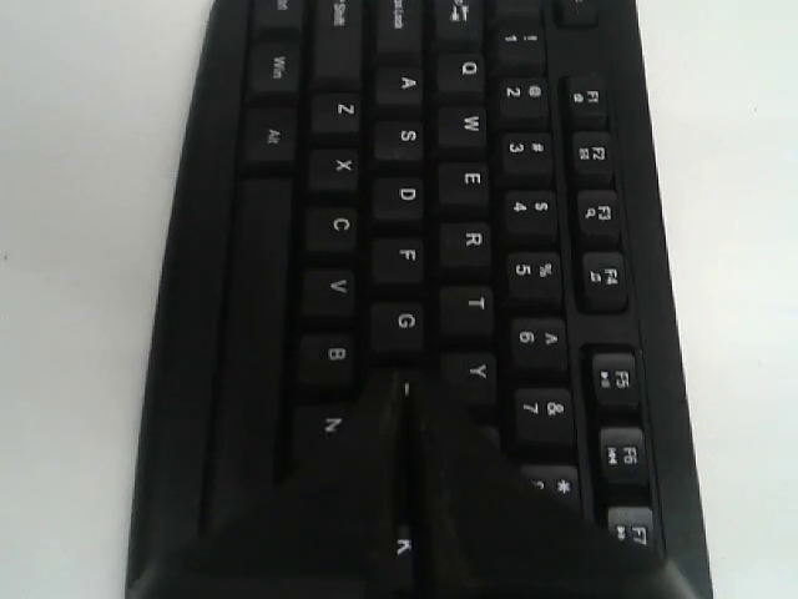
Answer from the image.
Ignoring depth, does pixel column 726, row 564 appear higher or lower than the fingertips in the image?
lower

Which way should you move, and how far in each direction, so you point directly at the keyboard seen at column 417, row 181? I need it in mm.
right by 5 millimetres / up by 36 millimetres

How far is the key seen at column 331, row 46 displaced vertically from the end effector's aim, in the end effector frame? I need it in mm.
up by 73 millimetres

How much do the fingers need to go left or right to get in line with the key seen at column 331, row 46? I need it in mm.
left by 21 millimetres

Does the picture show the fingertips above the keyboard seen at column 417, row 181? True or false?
false

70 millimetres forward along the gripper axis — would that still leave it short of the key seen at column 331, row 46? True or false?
true

